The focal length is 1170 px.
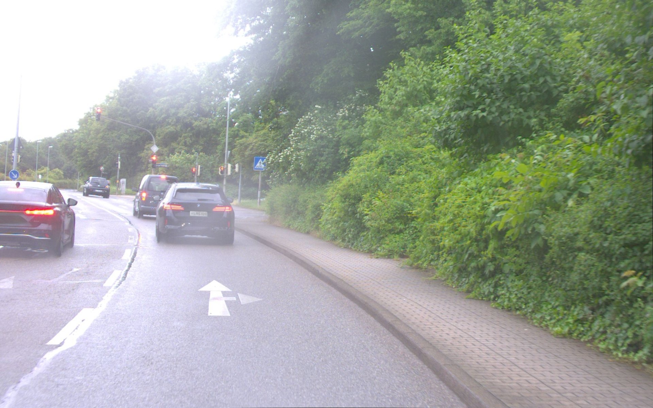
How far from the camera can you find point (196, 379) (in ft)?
29.7

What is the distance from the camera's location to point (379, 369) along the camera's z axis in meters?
9.65

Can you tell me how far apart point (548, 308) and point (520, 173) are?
7.45 feet

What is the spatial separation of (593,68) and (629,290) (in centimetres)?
490

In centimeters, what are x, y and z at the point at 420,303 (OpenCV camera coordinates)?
(115, 124, 1397)

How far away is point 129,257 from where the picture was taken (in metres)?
22.5

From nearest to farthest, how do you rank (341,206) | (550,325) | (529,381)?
(529,381) < (550,325) < (341,206)

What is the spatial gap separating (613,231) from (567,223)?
1.39m

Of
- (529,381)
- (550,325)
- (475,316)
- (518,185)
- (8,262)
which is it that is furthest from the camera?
(8,262)

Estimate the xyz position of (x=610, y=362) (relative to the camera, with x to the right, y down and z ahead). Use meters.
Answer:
(2.39, 1.34, 9.71)

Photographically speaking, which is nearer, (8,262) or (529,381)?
(529,381)

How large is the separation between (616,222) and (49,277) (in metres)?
10.1

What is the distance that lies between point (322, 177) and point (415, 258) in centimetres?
1882

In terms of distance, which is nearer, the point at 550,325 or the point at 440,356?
the point at 440,356

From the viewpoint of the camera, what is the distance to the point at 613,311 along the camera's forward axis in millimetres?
10929

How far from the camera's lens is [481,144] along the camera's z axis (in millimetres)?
16802

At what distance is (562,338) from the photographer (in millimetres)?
11001

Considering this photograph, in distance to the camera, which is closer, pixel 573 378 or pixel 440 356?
pixel 573 378

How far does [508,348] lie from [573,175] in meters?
3.13

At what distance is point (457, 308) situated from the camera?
1358 centimetres

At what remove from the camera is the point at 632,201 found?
10504mm

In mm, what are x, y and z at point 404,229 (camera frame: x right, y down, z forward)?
(1644, 597, 23882)

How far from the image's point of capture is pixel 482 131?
16.3 m
